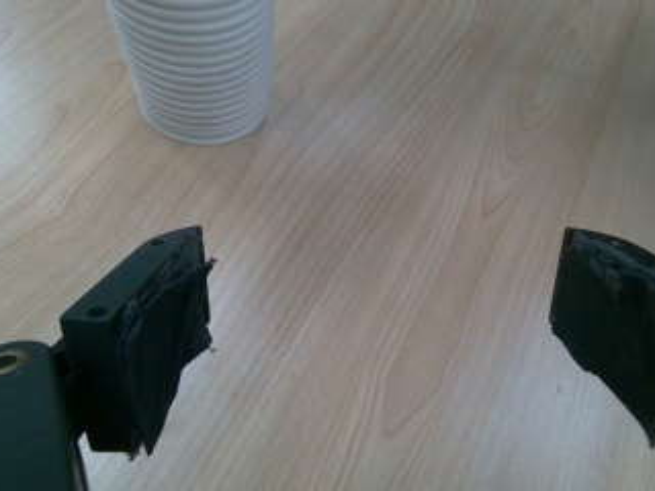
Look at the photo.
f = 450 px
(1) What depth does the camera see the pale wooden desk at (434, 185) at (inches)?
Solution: 9.7 in.
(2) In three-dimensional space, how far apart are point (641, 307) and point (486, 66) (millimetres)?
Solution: 267 mm.
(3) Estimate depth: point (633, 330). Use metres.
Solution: 0.074 m.
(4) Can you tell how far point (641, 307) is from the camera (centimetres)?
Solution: 7.2 cm.
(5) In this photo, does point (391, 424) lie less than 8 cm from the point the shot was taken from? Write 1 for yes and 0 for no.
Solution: 0
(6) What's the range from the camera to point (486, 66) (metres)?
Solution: 0.297 m.
